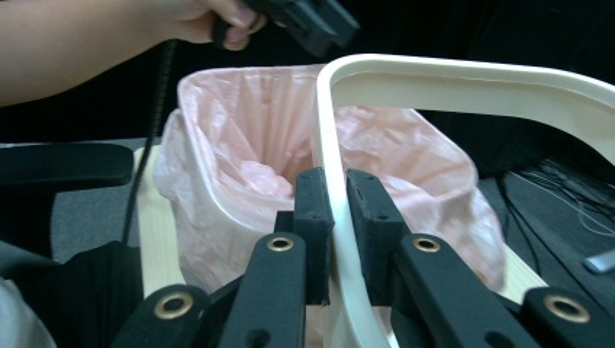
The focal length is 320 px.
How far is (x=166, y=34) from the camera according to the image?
0.32 metres

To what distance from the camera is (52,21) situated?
1.014 feet

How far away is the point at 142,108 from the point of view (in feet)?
4.40

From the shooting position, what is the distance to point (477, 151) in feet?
5.81

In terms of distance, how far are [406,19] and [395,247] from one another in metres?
1.73

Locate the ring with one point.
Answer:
[464,83]

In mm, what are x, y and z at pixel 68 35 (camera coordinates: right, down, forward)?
(-238, -140, 314)

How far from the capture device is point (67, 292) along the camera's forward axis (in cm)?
44.6

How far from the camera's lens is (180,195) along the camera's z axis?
7.34 inches

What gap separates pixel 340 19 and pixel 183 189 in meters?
0.20

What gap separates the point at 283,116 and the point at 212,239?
0.519 ft

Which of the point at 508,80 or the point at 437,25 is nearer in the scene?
the point at 508,80

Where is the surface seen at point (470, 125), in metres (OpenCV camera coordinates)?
(0.915, -0.275, 1.741)

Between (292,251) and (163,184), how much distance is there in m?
0.18

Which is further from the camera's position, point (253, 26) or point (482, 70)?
point (253, 26)

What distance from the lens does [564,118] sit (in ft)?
0.60

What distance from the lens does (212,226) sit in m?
0.15

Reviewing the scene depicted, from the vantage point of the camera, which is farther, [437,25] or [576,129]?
[437,25]
